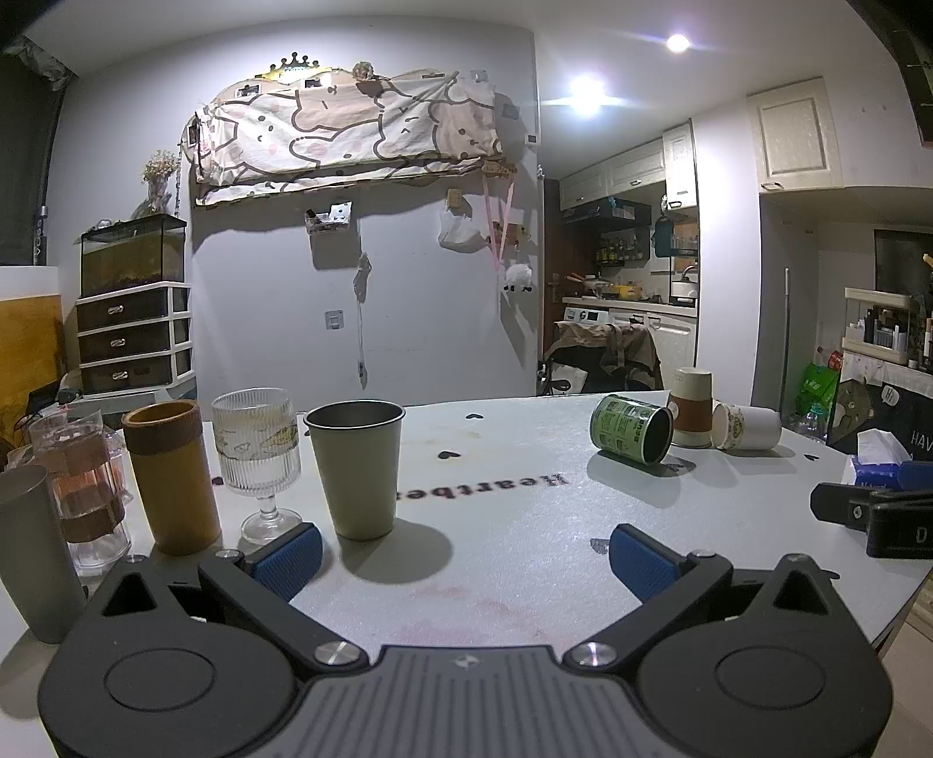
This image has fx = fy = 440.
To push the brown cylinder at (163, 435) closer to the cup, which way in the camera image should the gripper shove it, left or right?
Right.
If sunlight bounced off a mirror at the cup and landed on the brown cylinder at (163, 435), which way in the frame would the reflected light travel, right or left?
Left.
